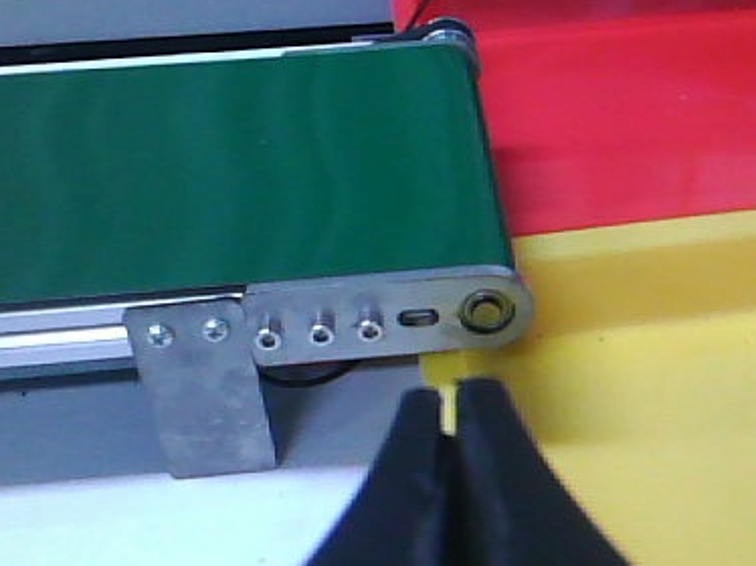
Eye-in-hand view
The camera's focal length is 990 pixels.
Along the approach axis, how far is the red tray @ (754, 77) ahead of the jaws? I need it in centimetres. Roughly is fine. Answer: 41
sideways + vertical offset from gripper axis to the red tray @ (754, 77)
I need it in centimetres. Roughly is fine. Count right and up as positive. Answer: 15, -6
